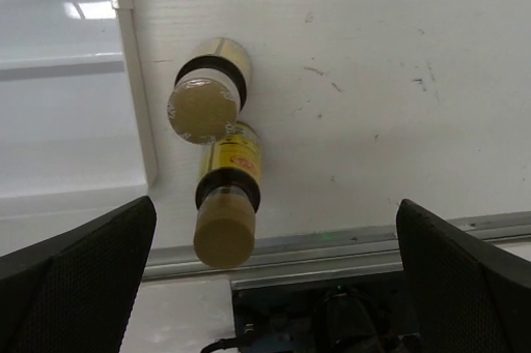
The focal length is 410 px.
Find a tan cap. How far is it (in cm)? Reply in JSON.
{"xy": [223, 241], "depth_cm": 18.4}
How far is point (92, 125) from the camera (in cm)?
30.2
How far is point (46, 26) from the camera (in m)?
0.275
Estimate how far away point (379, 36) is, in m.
0.307
